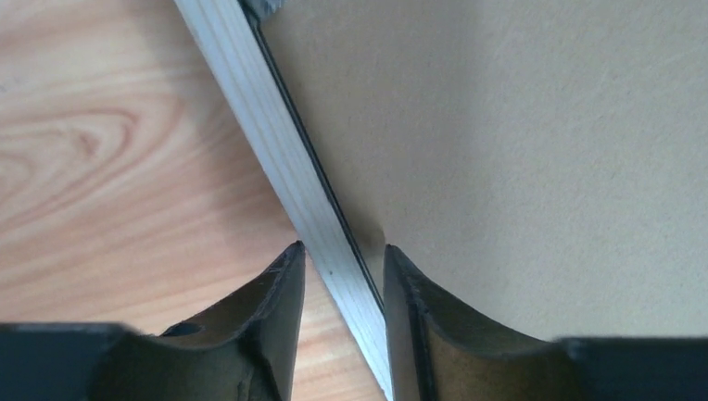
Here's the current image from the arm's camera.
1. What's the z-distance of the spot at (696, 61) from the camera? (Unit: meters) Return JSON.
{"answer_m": 0.137}
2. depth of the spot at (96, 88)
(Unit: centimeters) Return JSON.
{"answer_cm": 12.7}
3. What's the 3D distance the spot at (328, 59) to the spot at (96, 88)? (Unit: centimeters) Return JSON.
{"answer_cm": 7.5}
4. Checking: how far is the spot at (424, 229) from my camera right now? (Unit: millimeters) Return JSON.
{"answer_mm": 161}
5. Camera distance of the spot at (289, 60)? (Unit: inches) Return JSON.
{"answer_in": 5.0}
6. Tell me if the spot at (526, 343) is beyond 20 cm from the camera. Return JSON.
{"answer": false}
